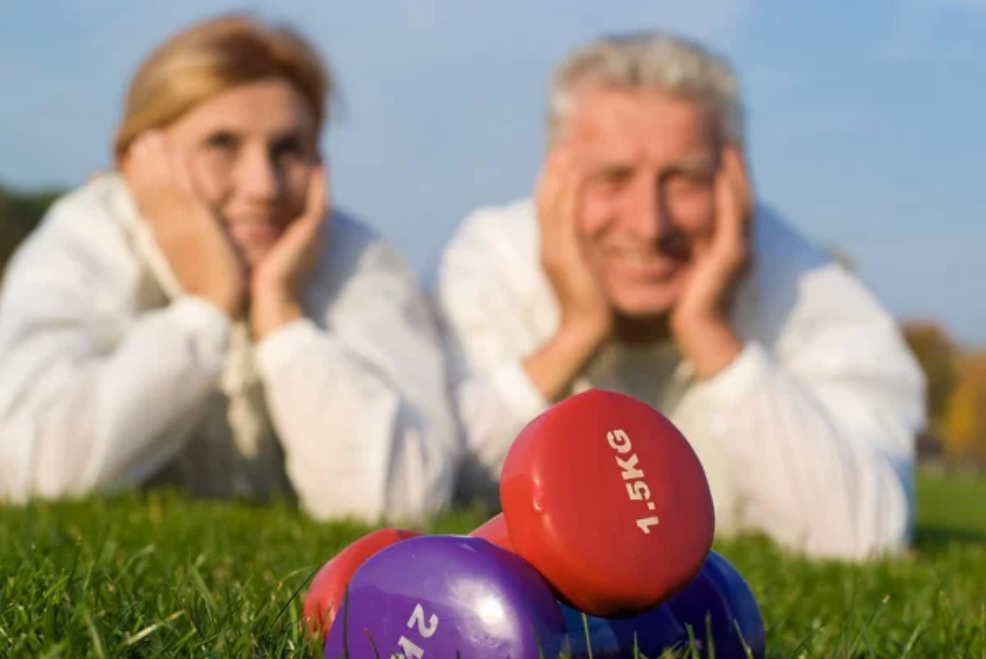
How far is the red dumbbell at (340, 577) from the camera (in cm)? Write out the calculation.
Endpoints: (403, 529), (308, 635)
Actual size ~ 18.6 cm
Apparent size = sqrt((403 - 308)**2 + (635 - 529)**2) = 142 px
Focal length ~ 1060 px
Distance = focal length * actual size / apparent size = 1060 * 18.6 / 142 = 138.8 cm
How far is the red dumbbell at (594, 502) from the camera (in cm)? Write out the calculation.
Endpoints: (607, 390), (607, 617)
Actual size ~ 24.2 cm
Apparent size = 617 - 390 = 227 px
Distance = focal length * actual size / apparent size = 1060 * 24.2 / 227 = 113.0 cm
